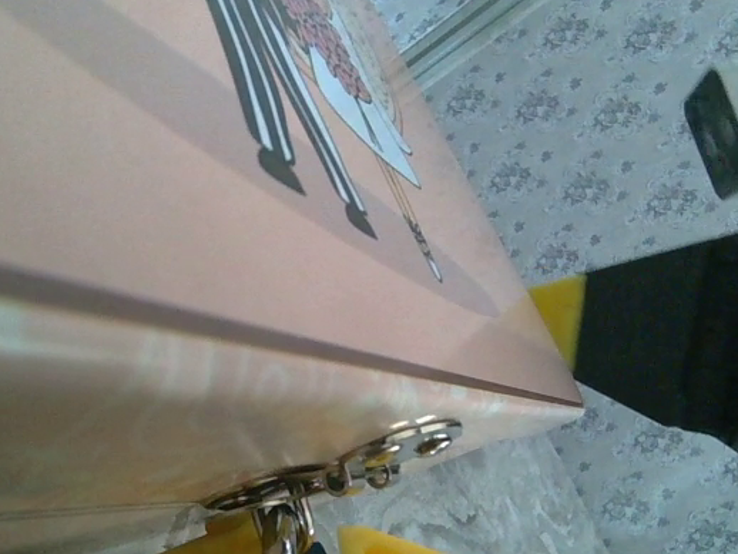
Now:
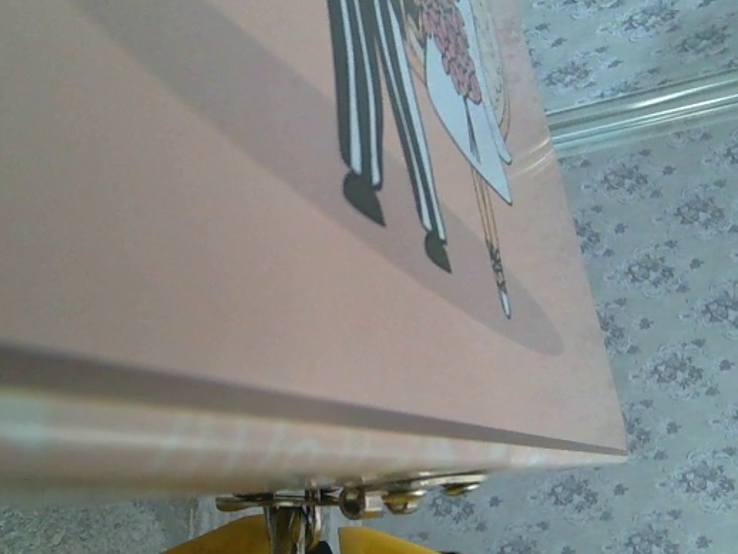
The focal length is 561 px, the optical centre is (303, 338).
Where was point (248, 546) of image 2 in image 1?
on the gripper
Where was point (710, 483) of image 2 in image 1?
out of view
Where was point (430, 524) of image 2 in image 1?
hidden
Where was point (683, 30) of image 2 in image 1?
out of view
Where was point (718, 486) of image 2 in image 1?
out of view
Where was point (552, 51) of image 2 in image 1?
out of view
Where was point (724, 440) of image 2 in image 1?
out of view
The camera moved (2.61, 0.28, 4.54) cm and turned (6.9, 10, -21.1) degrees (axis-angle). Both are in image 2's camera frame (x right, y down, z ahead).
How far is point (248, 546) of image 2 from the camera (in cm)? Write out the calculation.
In image 1: it moves with the camera, so can't triangulate
Depth by eye ≈ 7.8 cm
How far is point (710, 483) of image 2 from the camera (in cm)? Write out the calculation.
In image 1: out of view, so can't triangulate
Depth by eye ≈ 57.2 cm
